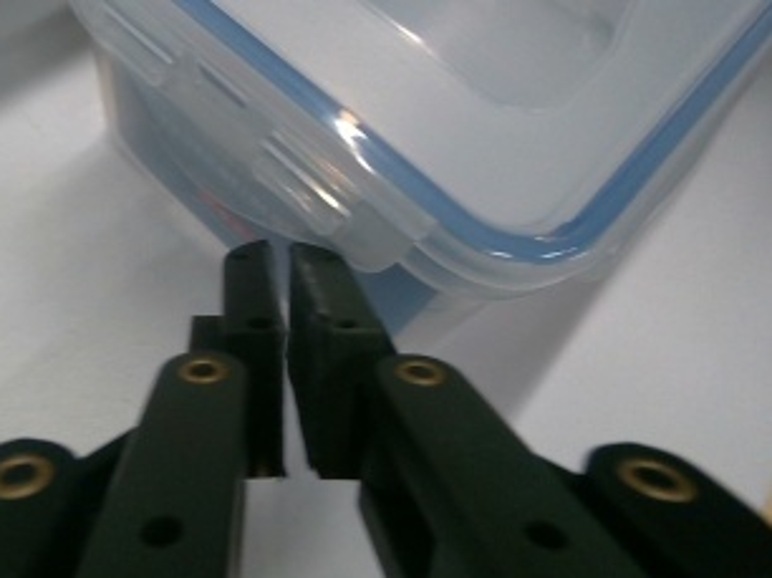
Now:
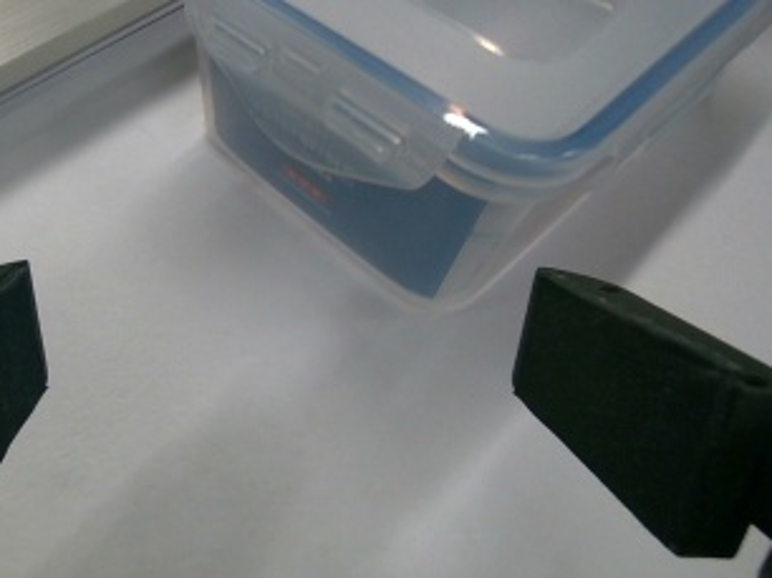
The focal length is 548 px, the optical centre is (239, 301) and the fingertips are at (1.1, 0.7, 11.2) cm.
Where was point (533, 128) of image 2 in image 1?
[513, 211]
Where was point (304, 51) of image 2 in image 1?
[225, 71]
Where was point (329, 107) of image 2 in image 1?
[257, 152]
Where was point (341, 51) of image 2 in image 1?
[276, 83]
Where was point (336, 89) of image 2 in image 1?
[268, 131]
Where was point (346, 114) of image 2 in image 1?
[280, 166]
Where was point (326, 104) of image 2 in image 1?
[254, 147]
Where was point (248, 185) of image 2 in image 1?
[157, 199]
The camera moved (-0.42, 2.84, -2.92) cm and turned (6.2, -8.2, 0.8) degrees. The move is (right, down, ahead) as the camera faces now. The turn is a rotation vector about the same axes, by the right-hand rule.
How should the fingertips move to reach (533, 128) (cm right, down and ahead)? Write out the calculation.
Match in image 1: (513, 211)
Lens distortion: small
Corrected for the turn = (513, 211) rotated by (-6.2, 8.2, -0.8) degrees = (614, 261)
Disparity in y = 261 − 128 = 133 px
Pixels from centre = 261 − 301 = -40 px
Depth = (focal length × move down − pixels from centre × move ahead) / disparity = (548 × 2.84 − (-40) × (-2.92)) / 133 = (1556.32 − 116.8) / 133 = 1439.52 / 133 = 10.8 cm
Right of the camera = (x − centre x) × depth / focal length = (533 − 239) × 10.8 / 548 = 5.8 cm
Down from the camera = (y − centre y) × depth / focal length = (128 − 301) × 10.8 / 548 = -3.4 cm
Offset = (right, down, depth) − fingertips = (5.8, -3.4, 10.8) − (1.1, 0.7, 11.2) = (4.7, -4.1, -0.4) cm
Between the fingers? no
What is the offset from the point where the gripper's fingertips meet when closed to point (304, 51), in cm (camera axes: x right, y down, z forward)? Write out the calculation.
Match in image 1: (225, 71)
Lens distortion: small
Corrected for the turn = (225, 71) rotated by (-6.2, 8.2, -0.8) degrees = (300, 137)
Disparity in y = 137 − 51 = 86 px
Pixels from centre = 137 − 301 = -164 px
Depth = (focal length × move down − pixels from centre × move ahead) / disparity = (548 × 2.84 − (-164) × (-2.92)) / 86 = (1556.32 − 478.88) / 86 = 1077.44 / 86 = 12.5 cm
Right of the camera = (x − centre x) × depth / focal length = (304 − 239) × 12.5 / 548 = 1.5 cm
Down from the camera = (y − centre y) × depth / focal length = (51 − 301) × 12.5 / 548 = -5.7 cm
Offset = (right, down, depth) − fingertips = (1.5, -5.7, 12.5) − (1.1, 0.7, 11.2) = (0.4, -6.4, 1.3) cm
Between the fingers? no
